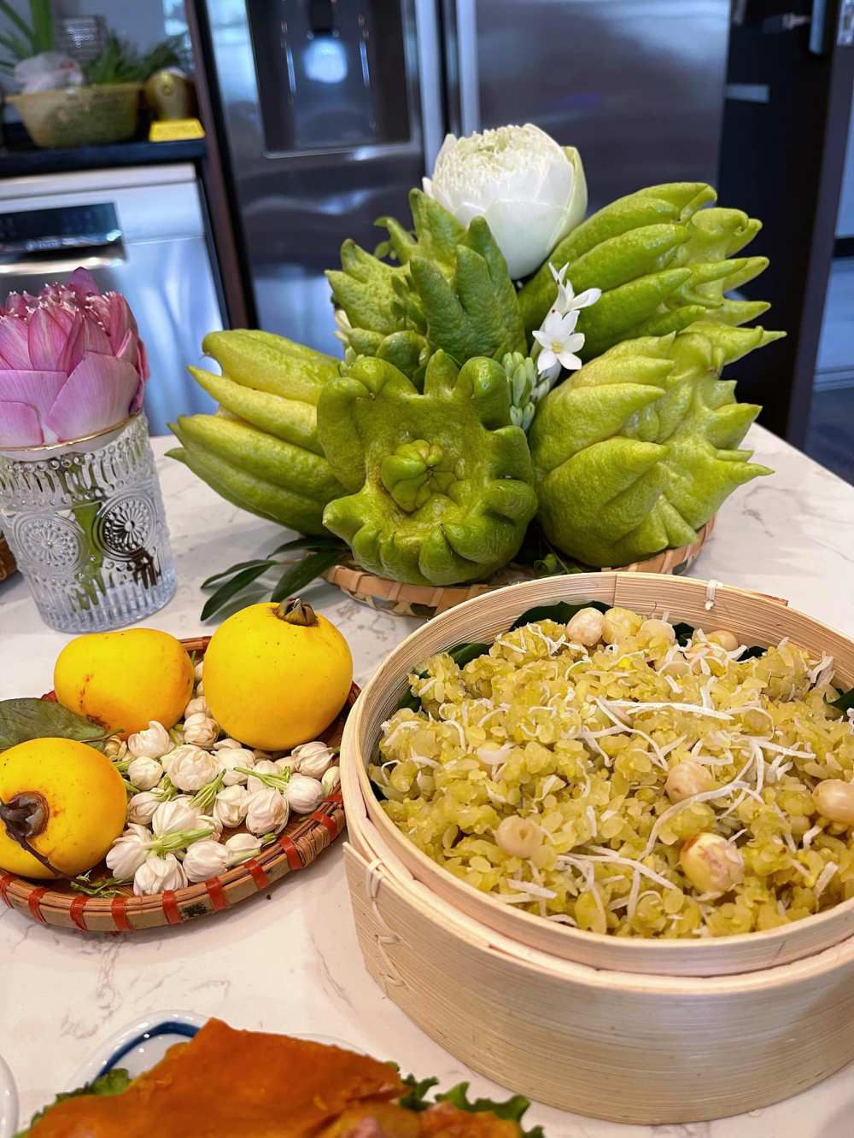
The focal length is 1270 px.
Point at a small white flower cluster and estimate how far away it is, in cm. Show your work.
Position in the image: (207, 799)
Edge pixels: (108, 854), (334, 751)
Size in pixels = √((334 - 108)² + (854 - 751)²) = 248 px
Physical size ≈ 12.5 cm
Distance = focal length · physical size / size in pixels = 1270 · 12.5 / 248 = 64.0 cm
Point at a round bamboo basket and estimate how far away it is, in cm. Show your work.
Position in the image: (460, 593)
Edge pixels: (330, 583), (696, 556)
Size in pixels = √((696 - 330)² + (583 - 556)²) = 367 px
Physical size ≈ 22.9 cm
Distance = focal length · physical size / size in pixels = 1270 · 22.9 / 367 = 79.2 cm
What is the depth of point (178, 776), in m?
0.65
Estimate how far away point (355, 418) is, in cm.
74.8
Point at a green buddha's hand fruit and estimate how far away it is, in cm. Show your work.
Position in the image: (642, 444)
Edge pixels: (558, 546), (750, 328)
Size in pixels = √((750 - 558)² + (546 - 328)²) = 290 px
Physical size ≈ 17.4 cm
Distance = focal length · physical size / size in pixels = 1270 · 17.4 / 290 = 76.2 cm
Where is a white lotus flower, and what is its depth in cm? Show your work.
Position in the image: (512, 189)
Edge pixels: (439, 151), (577, 223)
Size in pixels = √((577 - 439)² + (223 - 151)²) = 156 px
Physical size ≈ 10.0 cm
Distance = focal length · physical size / size in pixels = 1270 · 10.0 / 156 = 81.4 cm
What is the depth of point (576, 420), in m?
0.75
